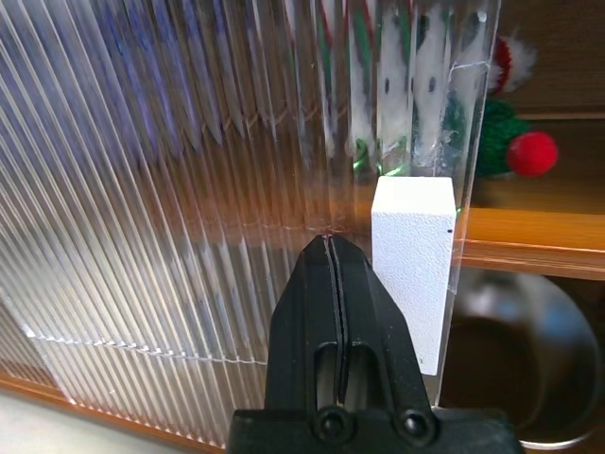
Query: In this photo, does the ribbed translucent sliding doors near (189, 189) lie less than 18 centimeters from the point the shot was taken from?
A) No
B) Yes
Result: B
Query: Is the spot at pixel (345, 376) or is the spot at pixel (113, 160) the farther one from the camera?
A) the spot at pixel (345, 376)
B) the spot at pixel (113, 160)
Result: B
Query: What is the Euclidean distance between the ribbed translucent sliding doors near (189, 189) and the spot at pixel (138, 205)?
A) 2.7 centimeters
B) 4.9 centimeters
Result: A
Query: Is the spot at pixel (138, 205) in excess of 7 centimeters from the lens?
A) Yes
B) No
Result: A
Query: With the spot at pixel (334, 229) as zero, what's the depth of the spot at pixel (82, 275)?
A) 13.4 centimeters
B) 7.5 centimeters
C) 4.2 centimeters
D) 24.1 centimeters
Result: B
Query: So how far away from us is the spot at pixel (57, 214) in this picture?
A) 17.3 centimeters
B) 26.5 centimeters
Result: A
